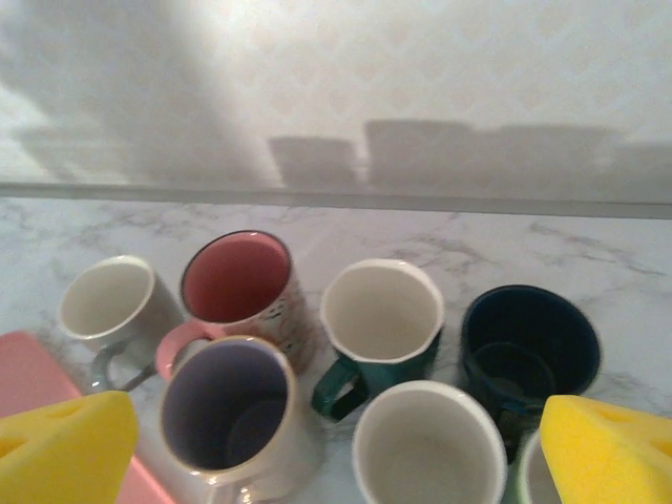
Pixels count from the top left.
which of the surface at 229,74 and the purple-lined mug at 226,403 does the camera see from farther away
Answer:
surface at 229,74
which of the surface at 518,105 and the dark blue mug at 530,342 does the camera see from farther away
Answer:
surface at 518,105
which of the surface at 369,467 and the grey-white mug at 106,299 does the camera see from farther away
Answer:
grey-white mug at 106,299
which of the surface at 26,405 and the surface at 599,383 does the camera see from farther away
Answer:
surface at 26,405
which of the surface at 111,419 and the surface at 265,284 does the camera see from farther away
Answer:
surface at 265,284
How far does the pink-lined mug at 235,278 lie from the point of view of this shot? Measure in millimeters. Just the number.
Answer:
350
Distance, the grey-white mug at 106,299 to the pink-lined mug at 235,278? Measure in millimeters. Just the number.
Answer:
125
